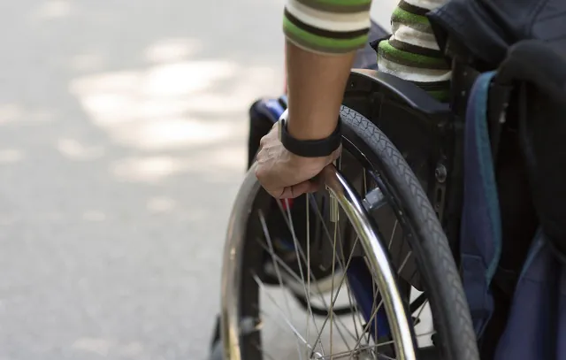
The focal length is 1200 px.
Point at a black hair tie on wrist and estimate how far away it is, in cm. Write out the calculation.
Pixel: (309, 144)
Opposite edges: (279, 138), (340, 144)
Size in pixels = √((340 - 279)² + (144 - 138)²) = 61 px
Actual size ≈ 6.5 cm
Distance from the camera = focal length × actual size / size in pixels = 1200 × 6.5 / 61 = 127.9 cm
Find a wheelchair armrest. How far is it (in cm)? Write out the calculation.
Pixel: (395, 90)
Opposite edges: (350, 74), (449, 109)
Size in pixels = √((449 - 350)² + (109 - 74)²) = 105 px
Actual size ≈ 11.6 cm
Distance from the camera = focal length × actual size / size in pixels = 1200 × 11.6 / 105 = 132.6 cm
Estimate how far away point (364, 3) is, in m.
1.218
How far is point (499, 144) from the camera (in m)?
1.230
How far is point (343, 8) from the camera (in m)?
1.210
